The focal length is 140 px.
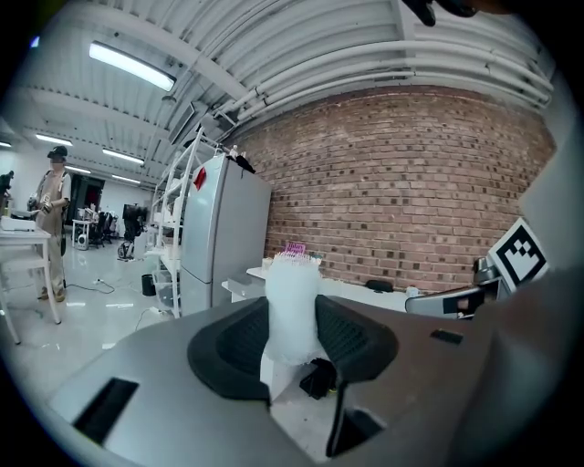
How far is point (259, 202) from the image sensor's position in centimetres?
111.9

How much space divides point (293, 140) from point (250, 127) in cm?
98.2

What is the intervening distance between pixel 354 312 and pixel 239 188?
1.01 m

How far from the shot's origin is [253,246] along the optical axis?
109.1 cm

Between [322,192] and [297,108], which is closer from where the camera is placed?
[322,192]

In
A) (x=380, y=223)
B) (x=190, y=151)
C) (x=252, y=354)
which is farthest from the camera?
(x=190, y=151)

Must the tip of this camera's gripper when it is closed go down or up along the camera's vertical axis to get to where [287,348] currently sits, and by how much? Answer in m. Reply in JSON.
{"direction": "down", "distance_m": 0.032}

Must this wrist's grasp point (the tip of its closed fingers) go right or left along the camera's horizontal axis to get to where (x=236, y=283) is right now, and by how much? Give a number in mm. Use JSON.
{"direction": "left", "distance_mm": 245}

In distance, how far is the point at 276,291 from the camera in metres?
0.09

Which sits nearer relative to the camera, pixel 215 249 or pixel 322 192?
pixel 215 249

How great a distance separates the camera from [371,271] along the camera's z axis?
2.694ft

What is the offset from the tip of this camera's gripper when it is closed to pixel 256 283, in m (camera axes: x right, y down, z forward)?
(-0.182, 0.211, 0.562)

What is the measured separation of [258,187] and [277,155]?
529mm

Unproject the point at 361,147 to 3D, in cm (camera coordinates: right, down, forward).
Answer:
(56.0, -67.0, 91.7)

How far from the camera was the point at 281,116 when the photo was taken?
1.42 metres

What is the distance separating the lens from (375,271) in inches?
31.89

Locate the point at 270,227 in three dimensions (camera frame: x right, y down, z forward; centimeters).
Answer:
(-19.1, -4.1, 128.7)

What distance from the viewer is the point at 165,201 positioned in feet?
5.00

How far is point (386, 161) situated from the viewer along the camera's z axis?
0.82 metres

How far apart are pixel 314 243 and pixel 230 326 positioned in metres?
1.02

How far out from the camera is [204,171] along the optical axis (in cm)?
85.1

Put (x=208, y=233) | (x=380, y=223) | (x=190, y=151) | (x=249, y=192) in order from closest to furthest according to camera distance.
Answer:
1. (x=208, y=233)
2. (x=380, y=223)
3. (x=249, y=192)
4. (x=190, y=151)

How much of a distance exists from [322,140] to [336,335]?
54.77 inches

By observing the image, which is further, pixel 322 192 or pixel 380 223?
pixel 322 192

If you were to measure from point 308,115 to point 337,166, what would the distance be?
76.8 centimetres

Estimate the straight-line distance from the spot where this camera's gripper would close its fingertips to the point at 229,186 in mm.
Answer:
922

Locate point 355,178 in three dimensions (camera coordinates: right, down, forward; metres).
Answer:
(0.480, -0.400, 0.932)
